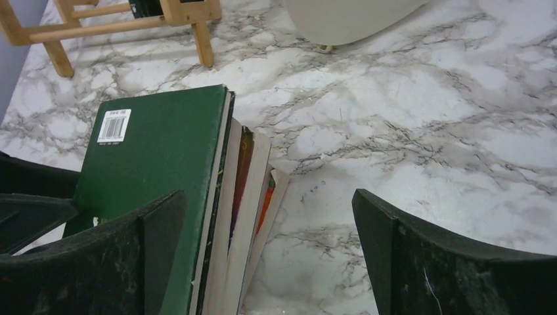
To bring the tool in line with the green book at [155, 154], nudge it left.
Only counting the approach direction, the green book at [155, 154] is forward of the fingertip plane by 7.0 cm.
